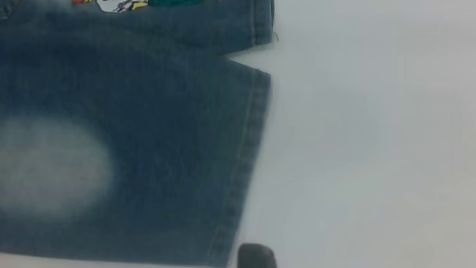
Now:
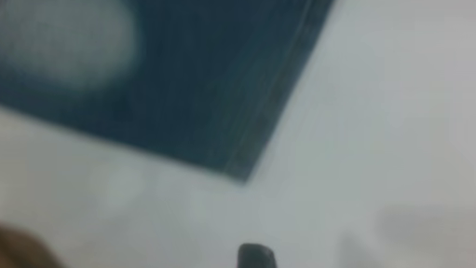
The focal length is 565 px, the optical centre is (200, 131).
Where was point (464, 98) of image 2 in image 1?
[373, 194]
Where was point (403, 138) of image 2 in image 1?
[331, 232]
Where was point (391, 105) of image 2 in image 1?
[317, 206]
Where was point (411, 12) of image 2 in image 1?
[319, 133]
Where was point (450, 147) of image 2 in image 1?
[370, 235]
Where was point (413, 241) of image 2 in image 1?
out of view
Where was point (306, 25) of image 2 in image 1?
[239, 150]
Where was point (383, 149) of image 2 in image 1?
[316, 244]
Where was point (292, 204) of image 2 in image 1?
out of view
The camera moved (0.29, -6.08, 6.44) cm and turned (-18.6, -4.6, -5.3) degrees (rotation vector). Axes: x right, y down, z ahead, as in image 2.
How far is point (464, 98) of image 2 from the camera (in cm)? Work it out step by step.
Match in image 1: (373, 194)
Lens distortion: small
Without the rotation = (373, 194) rotated by (18.6, 4.6, 5.3) degrees = (429, 27)
Shift in y = 27 - 98 = -71 px
Pixels from centre = 27 - 131 = -104 px
Depth = (focal length · move down - pixels from centre · move ahead) / shift = (565 · (-6.08) - (-104) · 6.44) / (-71) = (-3435.2 - (-669.76)) / (-71) = -2765.44 / (-71) = 38.9 cm
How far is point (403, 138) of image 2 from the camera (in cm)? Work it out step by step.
Match in image 1: (331, 232)
Lens distortion: small
Without the rotation = (331, 232) rotated by (18.6, 4.6, 5.3) degrees = (377, 61)
Shift in y = 61 - 138 = -77 px
Pixels from centre = 61 - 131 = -70 px
Depth = (focal length · move down - pixels from centre · move ahead) / shift = (565 · (-6.08) - (-70) · 6.44) / (-77) = (-3435.2 - (-450.8)) / (-77) = -2984.4 / (-77) = 38.8 cm
